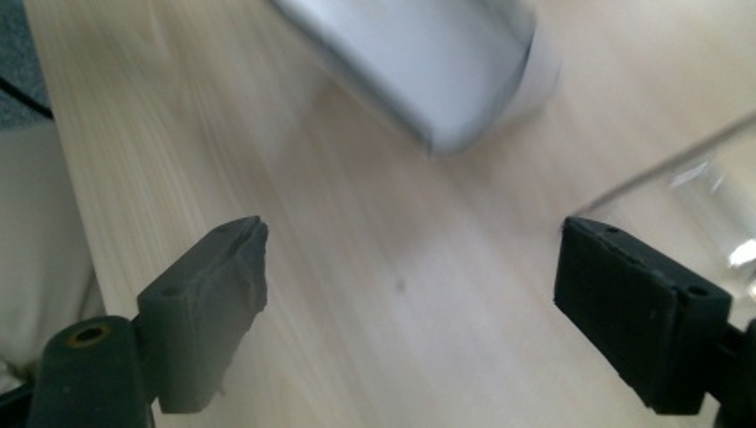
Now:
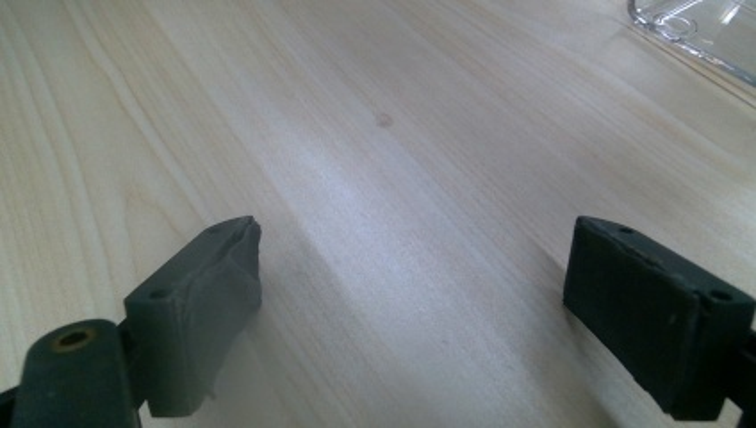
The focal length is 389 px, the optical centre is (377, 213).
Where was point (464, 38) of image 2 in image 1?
[456, 238]
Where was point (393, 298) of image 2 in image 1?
[384, 406]
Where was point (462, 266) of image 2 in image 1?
[420, 395]
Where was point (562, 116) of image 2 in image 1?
[495, 310]
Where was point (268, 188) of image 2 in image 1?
[330, 328]
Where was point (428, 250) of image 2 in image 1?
[406, 383]
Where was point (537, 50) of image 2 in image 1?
[496, 257]
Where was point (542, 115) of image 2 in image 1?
[485, 307]
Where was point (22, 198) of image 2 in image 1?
hidden
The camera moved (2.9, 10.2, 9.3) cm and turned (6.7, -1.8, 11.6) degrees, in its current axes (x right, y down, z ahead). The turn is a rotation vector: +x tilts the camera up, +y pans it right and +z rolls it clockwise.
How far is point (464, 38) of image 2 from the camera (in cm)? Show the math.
In image 1: (456, 238)
Lens distortion: small
With the camera's turn undone = (456, 238) rotated by (-6.7, 1.8, -11.6) degrees = (478, 266)
Disparity in y = 266 - 38 = 228 px
Pixels from centre = 266 - 213 = 53 px
Depth = (focal length · move down - pixels from centre · move ahead) / disparity = (389 · 10.2 - 53 · 9.3) / 228 = (3967.8 - 492.9) / 228 = 3474.9 / 228 = 15.2 cm
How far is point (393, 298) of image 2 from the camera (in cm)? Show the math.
In image 1: (384, 406)
Lens distortion: small
With the camera's turn undone = (384, 406) rotated by (-6.7, 1.8, -11.6) degrees = (443, 460)
Disparity in y = 460 - 298 = 162 px
Pixels from centre = 460 - 213 = 247 px
Depth = (focal length · move down - pixels from centre · move ahead) / disparity = (389 · 10.2 - 247 · 9.3) / 162 = (3967.8 - 2297.1) / 162 = 1670.7 / 162 = 10.3 cm
